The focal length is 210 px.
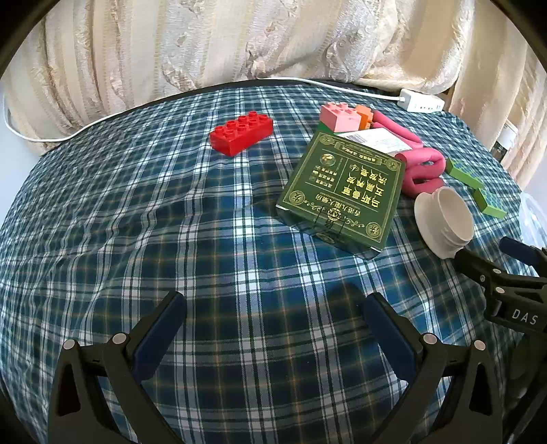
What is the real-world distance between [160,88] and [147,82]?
0.113 ft

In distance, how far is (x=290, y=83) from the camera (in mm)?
342

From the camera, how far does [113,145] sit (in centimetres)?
22.8

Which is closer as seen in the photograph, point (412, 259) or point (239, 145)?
point (412, 259)

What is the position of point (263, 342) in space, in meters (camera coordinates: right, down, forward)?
(-0.005, 0.058, 0.099)

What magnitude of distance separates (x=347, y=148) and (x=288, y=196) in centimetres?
5.2

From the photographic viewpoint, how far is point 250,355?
9.5cm

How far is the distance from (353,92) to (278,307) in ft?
1.275

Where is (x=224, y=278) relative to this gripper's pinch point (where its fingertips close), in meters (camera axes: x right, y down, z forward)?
(-0.029, -0.007, -0.011)

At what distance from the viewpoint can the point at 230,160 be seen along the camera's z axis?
0.187 metres

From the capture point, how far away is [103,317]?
9.5 cm

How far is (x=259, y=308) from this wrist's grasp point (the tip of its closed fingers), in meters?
0.023

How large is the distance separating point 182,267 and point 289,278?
0.218 ft

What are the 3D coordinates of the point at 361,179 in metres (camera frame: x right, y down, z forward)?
(0.052, -0.031, 0.115)

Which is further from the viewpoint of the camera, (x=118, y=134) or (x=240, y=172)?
(x=118, y=134)

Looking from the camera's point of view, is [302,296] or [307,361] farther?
[302,296]

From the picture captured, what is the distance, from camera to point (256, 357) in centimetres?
9.4

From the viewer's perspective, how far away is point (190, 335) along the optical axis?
0.325 ft

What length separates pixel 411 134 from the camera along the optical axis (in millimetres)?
209

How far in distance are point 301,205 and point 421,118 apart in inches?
16.03

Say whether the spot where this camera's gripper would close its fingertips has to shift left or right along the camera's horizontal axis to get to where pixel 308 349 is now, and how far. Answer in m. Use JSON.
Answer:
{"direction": "right", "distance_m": 0.018}

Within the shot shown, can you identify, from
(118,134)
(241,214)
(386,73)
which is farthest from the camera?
(386,73)

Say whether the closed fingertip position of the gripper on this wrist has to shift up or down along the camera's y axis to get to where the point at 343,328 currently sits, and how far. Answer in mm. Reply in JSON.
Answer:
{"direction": "down", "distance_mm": 19}

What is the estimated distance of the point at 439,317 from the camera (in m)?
0.101

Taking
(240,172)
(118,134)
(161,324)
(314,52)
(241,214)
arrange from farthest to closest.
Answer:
1. (314,52)
2. (118,134)
3. (240,172)
4. (241,214)
5. (161,324)

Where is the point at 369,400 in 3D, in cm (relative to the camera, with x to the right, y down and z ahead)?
(5.1, 9.1, 7.7)

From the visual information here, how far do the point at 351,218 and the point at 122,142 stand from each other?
0.316 meters
